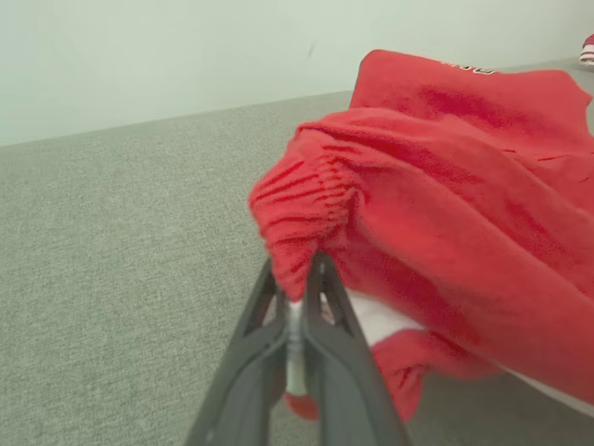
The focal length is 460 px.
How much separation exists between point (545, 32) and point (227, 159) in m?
0.619

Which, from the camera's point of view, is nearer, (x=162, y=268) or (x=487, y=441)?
(x=487, y=441)

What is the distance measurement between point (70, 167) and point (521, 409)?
0.305 m

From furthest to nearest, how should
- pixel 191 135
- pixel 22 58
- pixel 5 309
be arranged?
pixel 22 58 → pixel 191 135 → pixel 5 309

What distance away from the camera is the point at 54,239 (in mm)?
243

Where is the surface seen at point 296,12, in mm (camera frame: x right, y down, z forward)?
(-1, -250, 553)

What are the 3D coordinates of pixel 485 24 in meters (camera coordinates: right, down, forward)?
(0.264, -0.279, 0.654)

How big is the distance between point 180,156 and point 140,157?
0.029m

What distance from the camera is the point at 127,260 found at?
0.228 meters

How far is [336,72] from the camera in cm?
61.0

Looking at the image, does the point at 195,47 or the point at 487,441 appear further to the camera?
the point at 195,47

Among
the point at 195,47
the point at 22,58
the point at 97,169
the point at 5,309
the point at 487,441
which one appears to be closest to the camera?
the point at 487,441

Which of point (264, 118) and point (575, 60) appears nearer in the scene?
point (264, 118)

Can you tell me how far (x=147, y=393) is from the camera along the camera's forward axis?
0.558ft

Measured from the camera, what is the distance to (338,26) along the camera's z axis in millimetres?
581

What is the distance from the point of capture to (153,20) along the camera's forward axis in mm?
501

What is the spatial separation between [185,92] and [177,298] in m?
0.401

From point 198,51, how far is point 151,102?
0.081 metres

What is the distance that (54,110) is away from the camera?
1.662 feet

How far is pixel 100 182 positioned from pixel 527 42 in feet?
2.184

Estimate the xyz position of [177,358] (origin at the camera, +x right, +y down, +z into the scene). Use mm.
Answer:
(-49, 55, 183)

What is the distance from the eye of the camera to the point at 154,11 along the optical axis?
0.497 metres

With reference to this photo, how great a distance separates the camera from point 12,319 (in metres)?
0.198
